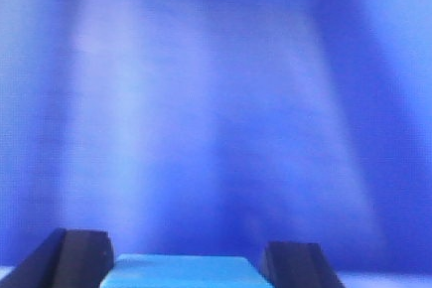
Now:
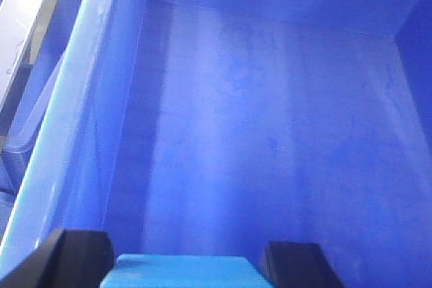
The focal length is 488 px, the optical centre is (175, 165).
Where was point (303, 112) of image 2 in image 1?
[221, 86]
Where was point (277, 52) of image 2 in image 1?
[194, 29]
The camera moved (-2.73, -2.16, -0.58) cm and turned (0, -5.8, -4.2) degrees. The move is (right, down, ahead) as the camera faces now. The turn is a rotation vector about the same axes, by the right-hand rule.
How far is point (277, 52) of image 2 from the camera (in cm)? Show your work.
Same point in image 1: (194, 29)
Lens distortion: small
With the camera's turn undone = (194, 29) rotated by (0, 5.8, 4.2) degrees = (254, 31)
Shift in x = 254 − 277 = -23 px
Pixels from centre = 254 − 175 = 79 px
Depth = (focal length × move right − pixels from centre × move ahead) / shift = (488 × (-2.73) − 79 × (-0.58)) / (-23) = (-1332.24 − (-45.82)) / (-23) = -1286.42 / (-23) = 55.9 cm
